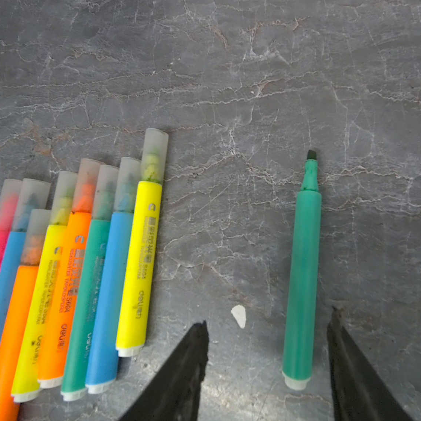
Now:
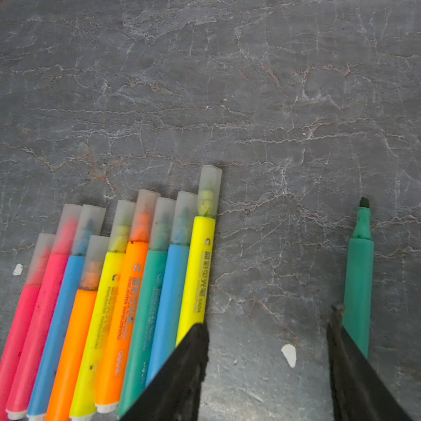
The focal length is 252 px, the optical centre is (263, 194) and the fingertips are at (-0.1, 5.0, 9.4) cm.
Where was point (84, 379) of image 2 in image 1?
[26, 356]
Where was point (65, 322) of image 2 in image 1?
[6, 300]
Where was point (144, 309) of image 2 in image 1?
[88, 280]
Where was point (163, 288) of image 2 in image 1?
[106, 257]
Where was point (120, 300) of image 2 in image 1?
[62, 273]
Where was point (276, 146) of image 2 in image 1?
[224, 106]
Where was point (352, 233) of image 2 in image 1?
[300, 187]
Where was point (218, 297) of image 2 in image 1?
[166, 264]
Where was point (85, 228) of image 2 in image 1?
[27, 203]
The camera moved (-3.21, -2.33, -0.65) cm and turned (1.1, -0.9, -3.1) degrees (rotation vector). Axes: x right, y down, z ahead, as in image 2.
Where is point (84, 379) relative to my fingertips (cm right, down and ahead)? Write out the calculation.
Same point in image 1: (26, 356)
Lens distortion: small
Corrected for the turn = (26, 356) rotated by (-1.1, 0.9, 3.1) degrees = (22, 347)
Disparity in x = 22 - 84 = -62 px
Pixels from centre = 22 - 263 = -241 px
Depth = (focal length * move right - pixels from centre * move ahead) / disparity = (252 * (-3.21) - (-241) * (-0.65)) / (-62) = (-808.92 - 156.65) / (-62) = -965.57 / (-62) = 15.6 cm
Right of the camera ≈ -11.2 cm
Down from the camera ≈ 10.8 cm
Offset = (right, down, depth) - fingertips = (-11.2, 10.8, 15.6) - (-0.1, 5.0, 9.4) = (-11.1, 5.8, 6.2) cm
Between the fingers? no
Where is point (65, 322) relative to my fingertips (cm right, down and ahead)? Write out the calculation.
Same point in image 1: (6, 300)
Lens distortion: small
Corrected for the turn = (6, 300) rotated by (-1.1, 0.9, 3.1) degrees = (7, 290)
Disparity in x = 7 - 65 = -58 px
Pixels from centre = 7 - 263 = -256 px
Depth = (focal length * move right - pixels from centre * move ahead) / disparity = (252 * (-3.21) - (-256) * (-0.65)) / (-58) = (-808.92 - 166.4) / (-58) = -975.32 / (-58) = 16.8 cm
Right of the camera ≈ -13.3 cm
Down from the camera ≈ 8.0 cm
Offset = (right, down, depth) - fingertips = (-13.3, 8.0, 16.8) - (-0.1, 5.0, 9.4) = (-13.2, 3.0, 7.4) cm
Between the fingers? no
